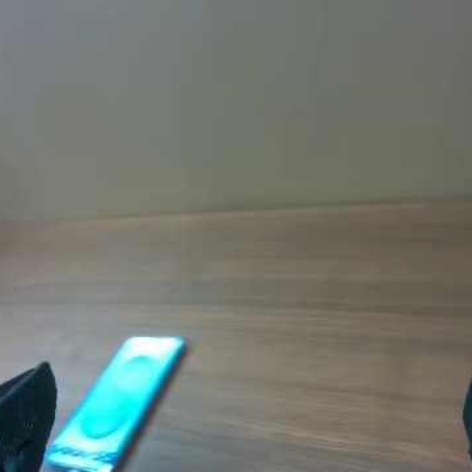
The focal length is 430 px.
the phone at x=91, y=447 offset from fingertips: Left: 14.1 cm, down: 23.3 cm and forward: 17.1 cm
